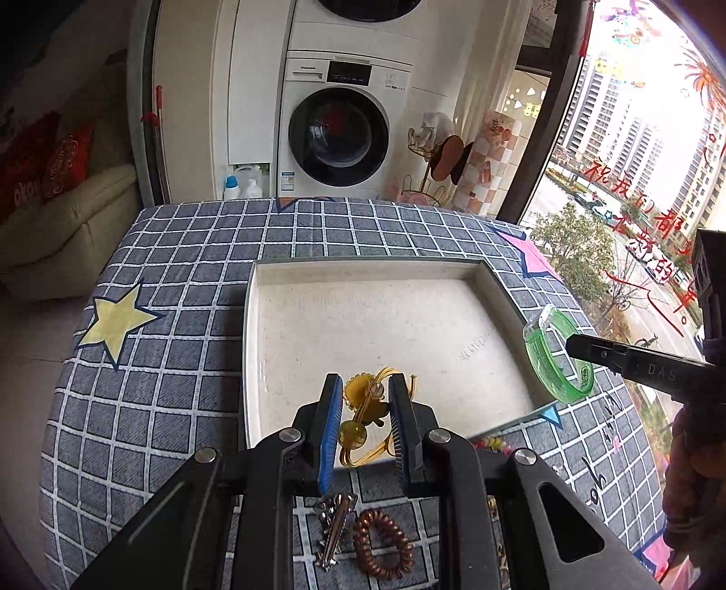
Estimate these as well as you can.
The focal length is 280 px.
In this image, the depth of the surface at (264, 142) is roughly 1.145 metres.
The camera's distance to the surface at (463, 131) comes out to 1.176 metres.
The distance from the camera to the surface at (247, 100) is 0.948 metres.
